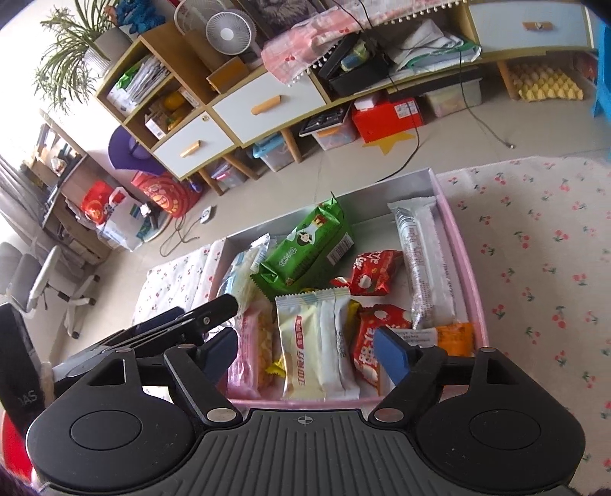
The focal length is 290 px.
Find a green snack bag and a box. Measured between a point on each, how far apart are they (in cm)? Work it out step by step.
Green snack bag: at (304, 260), depth ~ 25.3 cm
Box: at (387, 119), depth ~ 83.5 cm
Gap across the image ~ 54.5 cm
Depth gap = 83.5 - 25.3 = 58.2 cm
Straight-line distance = sqrt(gap across the image**2 + depth gap**2) = sqrt(54.5**2 + 58.2**2) = 79.7 cm
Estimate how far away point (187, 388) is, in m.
0.06
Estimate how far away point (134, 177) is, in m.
1.29
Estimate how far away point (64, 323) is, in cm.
168.1
